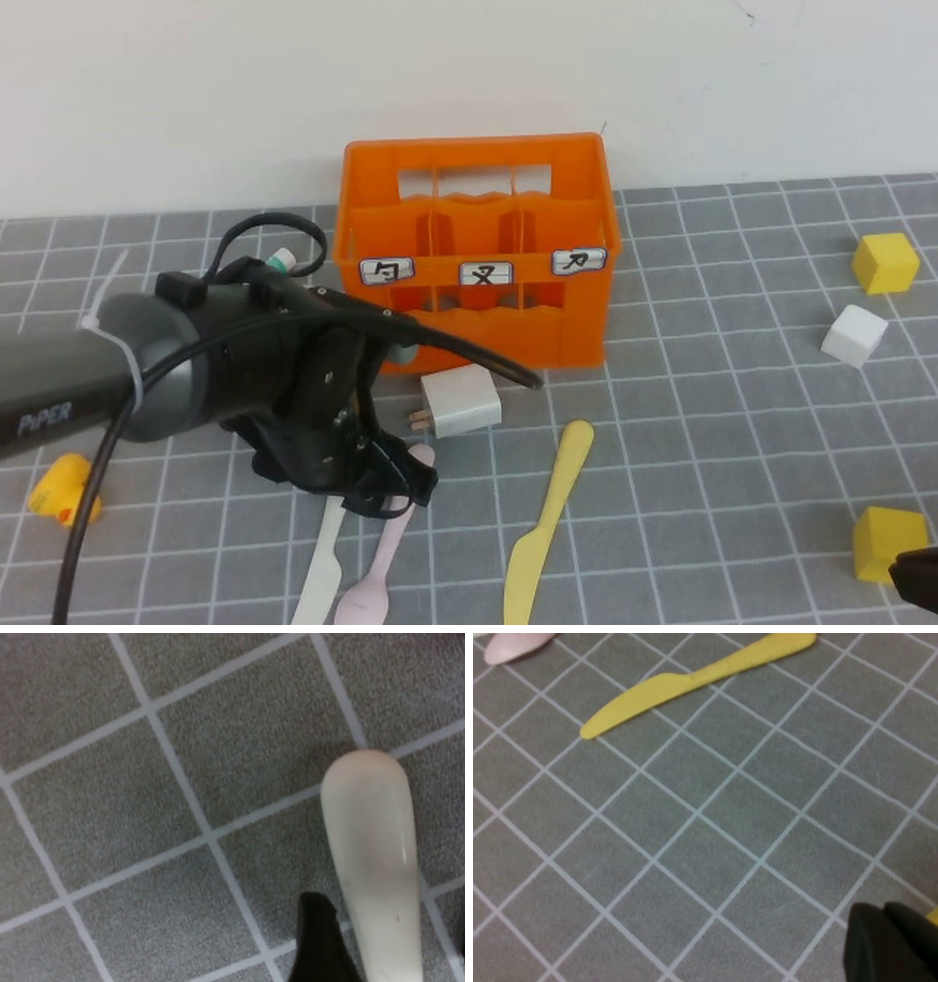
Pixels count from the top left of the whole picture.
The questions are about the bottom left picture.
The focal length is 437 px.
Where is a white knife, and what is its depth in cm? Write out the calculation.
Pixel: (374, 866)
Edge pixels: (337, 872), (417, 862)
Span in pixels = sqrt((417 - 337)^2 + (872 - 862)^2) = 81 px
True span ≈ 2.1 cm
Distance = focal length * true span / span in pixels = 437 * 2.1 / 81 = 11.3 cm
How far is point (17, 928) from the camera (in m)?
0.143
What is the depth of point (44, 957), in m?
0.143
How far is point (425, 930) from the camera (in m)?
0.129
